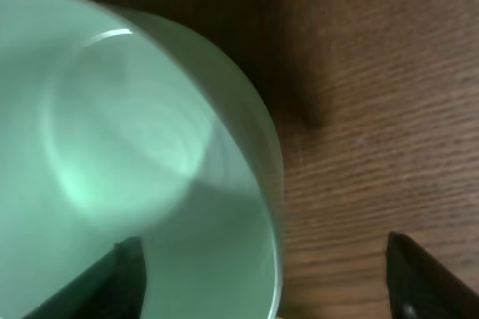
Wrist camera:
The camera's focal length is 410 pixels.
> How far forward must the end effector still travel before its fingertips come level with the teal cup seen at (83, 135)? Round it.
6 centimetres.
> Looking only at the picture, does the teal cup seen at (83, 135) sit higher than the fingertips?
Yes.
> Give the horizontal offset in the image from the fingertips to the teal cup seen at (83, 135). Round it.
6 centimetres to the left.
